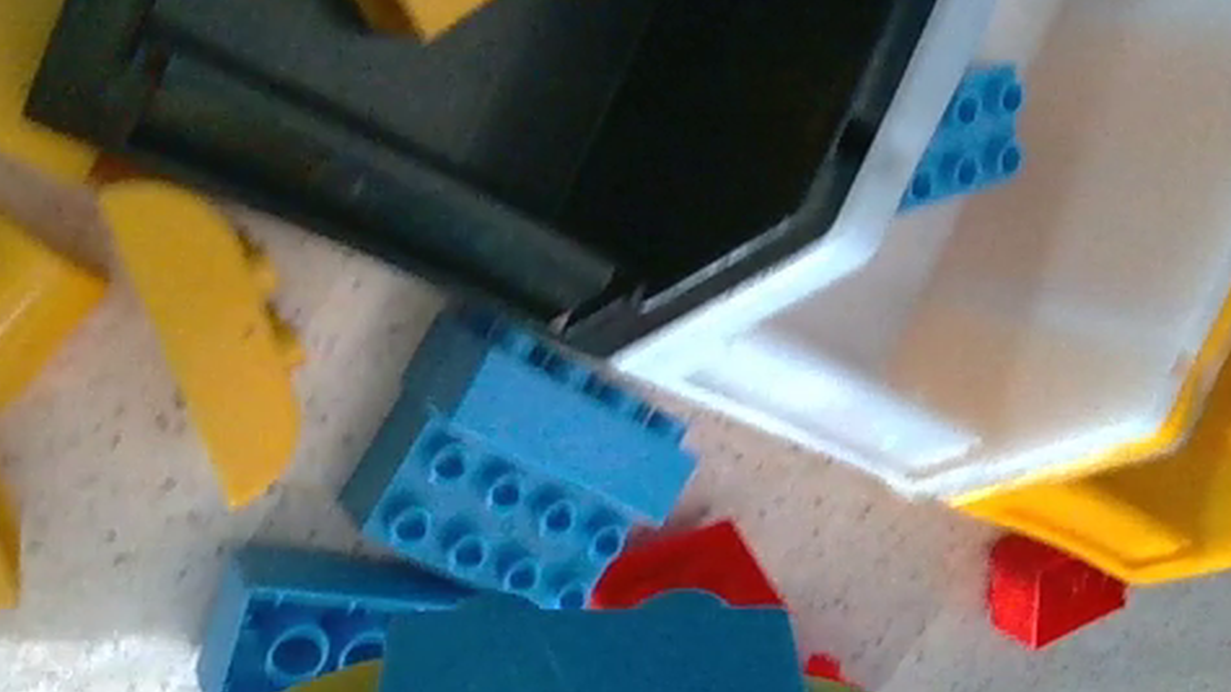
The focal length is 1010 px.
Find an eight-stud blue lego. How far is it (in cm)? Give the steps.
Location: (509, 475)
Endpoints: (396, 405), (627, 534)
Size in pixels = sqrt((627 - 396)^2 + (534 - 405)^2) = 265 px
Real size: about 6.3 cm
Distance from the camera = focal length * real size / size in pixels = 1010 * 6.3 / 265 = 24.0 cm
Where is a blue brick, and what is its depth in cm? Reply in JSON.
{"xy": [462, 509], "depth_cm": 22.7}
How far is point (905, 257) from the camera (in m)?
0.295
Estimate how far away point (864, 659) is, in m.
0.338
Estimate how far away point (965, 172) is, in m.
0.265
